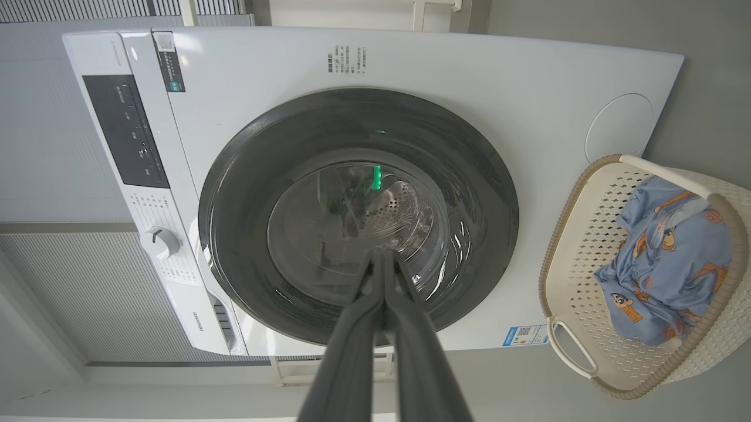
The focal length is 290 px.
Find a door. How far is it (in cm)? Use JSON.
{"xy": [234, 193], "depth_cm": 36.9}
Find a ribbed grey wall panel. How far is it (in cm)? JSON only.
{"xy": [77, 281], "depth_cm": 123.7}
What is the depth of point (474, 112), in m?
0.366
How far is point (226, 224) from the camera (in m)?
0.394
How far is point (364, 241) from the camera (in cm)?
52.2
